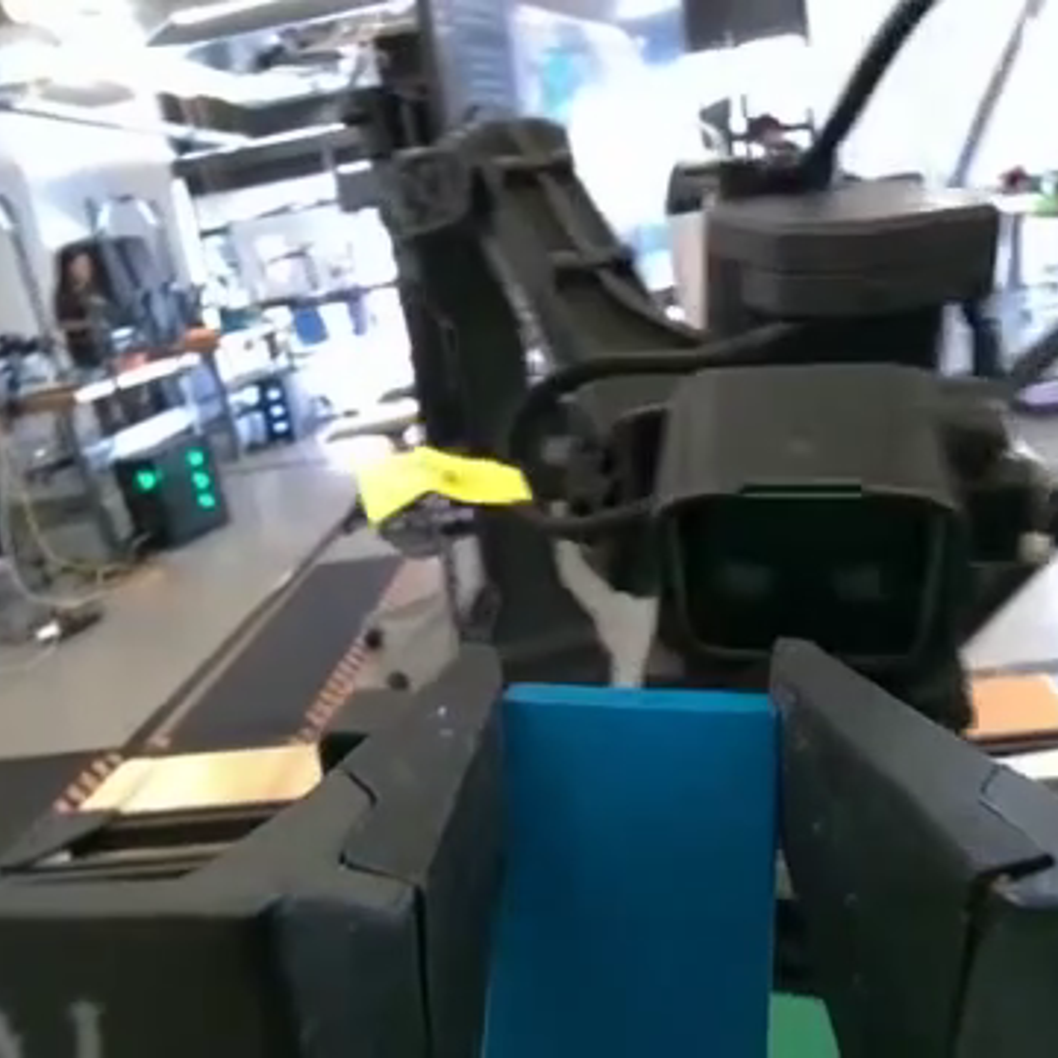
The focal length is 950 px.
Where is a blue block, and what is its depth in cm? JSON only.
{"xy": [633, 944], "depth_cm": 9.6}
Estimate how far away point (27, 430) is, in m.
4.315
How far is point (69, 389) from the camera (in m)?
4.314
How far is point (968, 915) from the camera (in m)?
0.062
